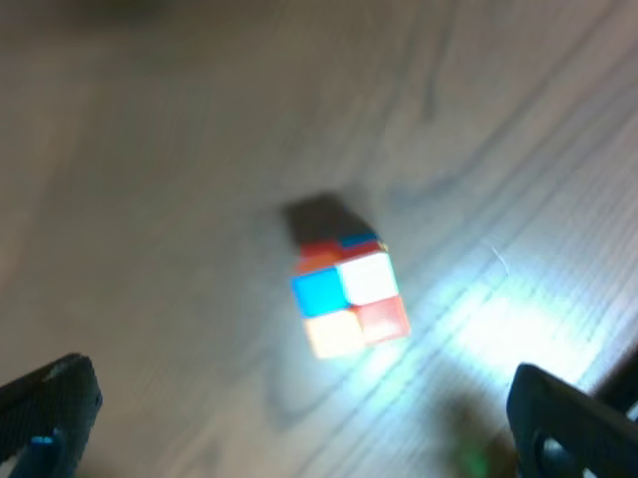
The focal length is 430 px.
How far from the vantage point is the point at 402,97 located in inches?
10.01

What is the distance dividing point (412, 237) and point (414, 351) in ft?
0.261

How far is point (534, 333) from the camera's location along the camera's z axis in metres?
0.292

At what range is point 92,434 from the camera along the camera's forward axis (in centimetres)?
30.7

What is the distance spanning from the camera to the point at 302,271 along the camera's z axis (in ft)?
0.759

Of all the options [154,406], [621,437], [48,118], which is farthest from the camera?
[154,406]

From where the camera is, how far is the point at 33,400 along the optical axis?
0.073m

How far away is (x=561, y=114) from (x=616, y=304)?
0.424 ft

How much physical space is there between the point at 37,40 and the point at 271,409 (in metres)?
0.278

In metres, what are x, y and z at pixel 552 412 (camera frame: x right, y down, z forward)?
(0.042, 0.032, 0.080)

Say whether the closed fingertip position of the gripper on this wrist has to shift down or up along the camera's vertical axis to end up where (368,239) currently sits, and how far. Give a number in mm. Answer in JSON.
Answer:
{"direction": "up", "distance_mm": 34}

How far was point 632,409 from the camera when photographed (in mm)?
293

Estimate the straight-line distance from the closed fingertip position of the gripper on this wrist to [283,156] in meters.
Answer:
0.187

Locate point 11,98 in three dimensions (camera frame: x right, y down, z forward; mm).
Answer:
(-187, -85, 249)

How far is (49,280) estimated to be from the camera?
0.911 feet

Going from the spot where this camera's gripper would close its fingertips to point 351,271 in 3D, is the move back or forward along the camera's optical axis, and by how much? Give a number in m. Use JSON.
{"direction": "forward", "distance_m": 0.131}

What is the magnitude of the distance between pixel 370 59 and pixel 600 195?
0.163 m

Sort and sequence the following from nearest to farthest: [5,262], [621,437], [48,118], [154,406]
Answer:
[621,437] → [48,118] → [5,262] → [154,406]

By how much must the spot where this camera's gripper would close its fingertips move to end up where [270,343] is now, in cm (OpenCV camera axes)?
(-2.8, 3.6, 19.6)

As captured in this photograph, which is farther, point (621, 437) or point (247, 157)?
point (247, 157)

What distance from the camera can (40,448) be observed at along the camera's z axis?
80 mm

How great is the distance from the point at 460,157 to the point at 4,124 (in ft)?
0.915

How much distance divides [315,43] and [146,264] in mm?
173

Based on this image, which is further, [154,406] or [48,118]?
[154,406]

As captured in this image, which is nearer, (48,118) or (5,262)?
(48,118)

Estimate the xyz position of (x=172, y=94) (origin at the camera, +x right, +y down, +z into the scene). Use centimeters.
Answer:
(-8.7, -8.6, 25.1)

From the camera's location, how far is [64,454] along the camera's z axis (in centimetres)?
8.3
